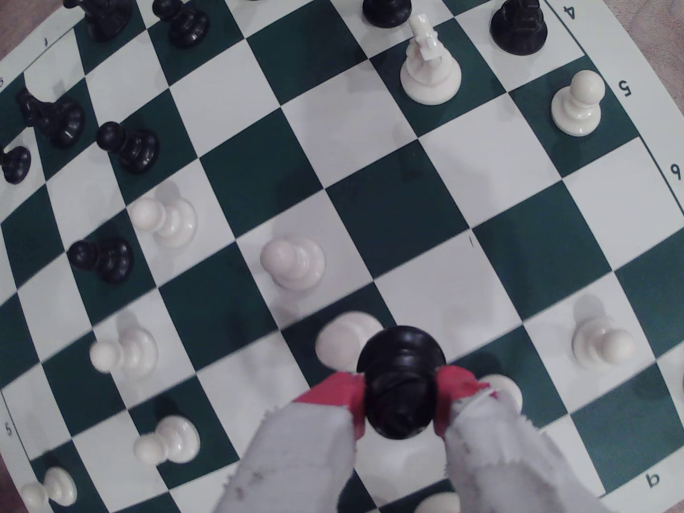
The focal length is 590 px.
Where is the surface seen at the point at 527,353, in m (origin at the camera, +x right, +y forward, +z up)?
(0.062, 0.186, -0.032)

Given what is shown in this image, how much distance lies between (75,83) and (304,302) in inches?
6.07

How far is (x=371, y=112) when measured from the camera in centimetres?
20.5

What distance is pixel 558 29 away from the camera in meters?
0.20

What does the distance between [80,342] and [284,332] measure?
9.2 centimetres

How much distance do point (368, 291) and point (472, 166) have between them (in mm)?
56

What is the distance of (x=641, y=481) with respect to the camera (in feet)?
0.56

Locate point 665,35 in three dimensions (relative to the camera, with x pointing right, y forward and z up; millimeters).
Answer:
(129, 188, 92)

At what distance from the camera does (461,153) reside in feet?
0.65

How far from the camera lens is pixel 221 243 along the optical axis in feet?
0.69

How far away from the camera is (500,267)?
0.627ft

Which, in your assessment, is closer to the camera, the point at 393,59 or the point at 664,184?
the point at 664,184

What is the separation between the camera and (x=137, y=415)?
211 mm

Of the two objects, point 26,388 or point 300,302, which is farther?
point 26,388

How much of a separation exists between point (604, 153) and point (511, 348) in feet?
0.25

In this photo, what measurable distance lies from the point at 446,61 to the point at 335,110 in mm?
46

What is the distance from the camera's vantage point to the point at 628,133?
187 millimetres

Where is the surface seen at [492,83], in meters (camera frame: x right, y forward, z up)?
(0.053, 0.198, 0.063)

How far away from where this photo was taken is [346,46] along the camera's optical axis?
21.0 centimetres

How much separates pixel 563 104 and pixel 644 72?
42 mm

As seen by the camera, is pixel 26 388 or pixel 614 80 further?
pixel 26 388
